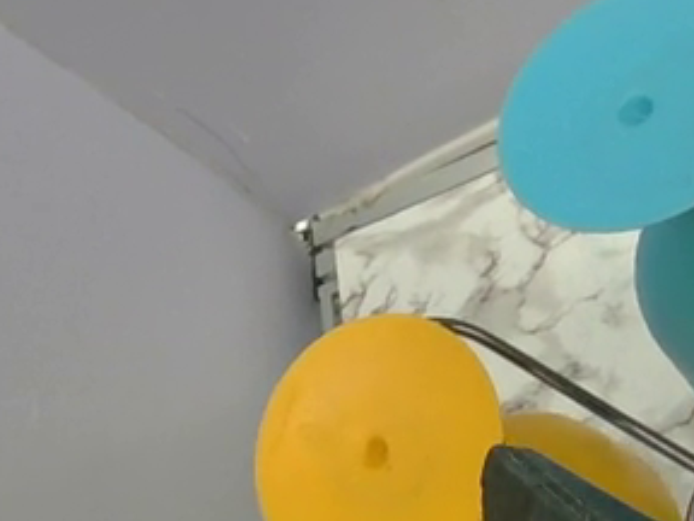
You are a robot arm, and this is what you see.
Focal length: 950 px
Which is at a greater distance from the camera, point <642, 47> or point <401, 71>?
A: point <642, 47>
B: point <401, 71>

B

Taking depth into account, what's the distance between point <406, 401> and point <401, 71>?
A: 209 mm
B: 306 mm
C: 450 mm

C

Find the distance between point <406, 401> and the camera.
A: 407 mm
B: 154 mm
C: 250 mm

C

